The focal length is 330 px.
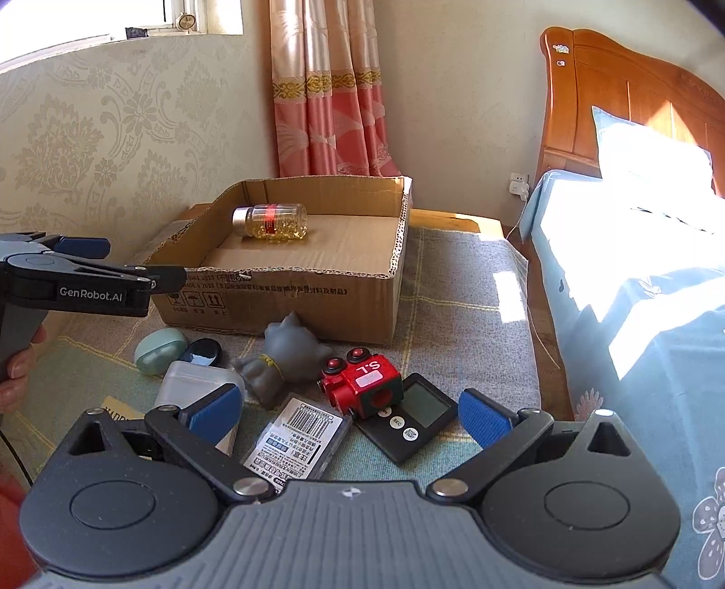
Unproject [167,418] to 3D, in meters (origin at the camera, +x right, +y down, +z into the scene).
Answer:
(-0.050, 0.030, 0.080)

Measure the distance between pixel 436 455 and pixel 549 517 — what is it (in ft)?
0.65

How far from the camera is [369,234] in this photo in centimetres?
43.9

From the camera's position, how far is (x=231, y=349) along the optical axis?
1.033ft

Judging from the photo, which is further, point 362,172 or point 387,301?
point 362,172

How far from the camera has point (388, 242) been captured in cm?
41.7

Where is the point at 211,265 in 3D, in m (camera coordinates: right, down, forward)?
(-0.172, -0.057, 0.394)

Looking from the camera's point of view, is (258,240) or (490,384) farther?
(258,240)

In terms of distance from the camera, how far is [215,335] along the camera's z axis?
1.077 feet

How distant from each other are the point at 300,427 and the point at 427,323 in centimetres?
16.2

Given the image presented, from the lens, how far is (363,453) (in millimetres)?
232

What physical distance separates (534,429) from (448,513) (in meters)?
0.04

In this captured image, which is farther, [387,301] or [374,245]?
[374,245]

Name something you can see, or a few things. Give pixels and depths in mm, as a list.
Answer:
- red toy cube (363,383): 234 mm

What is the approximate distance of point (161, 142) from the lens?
0.49 m

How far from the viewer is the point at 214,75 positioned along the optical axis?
1.857ft

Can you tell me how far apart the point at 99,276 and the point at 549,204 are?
1.28 meters

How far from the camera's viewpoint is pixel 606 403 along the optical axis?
0.53 meters
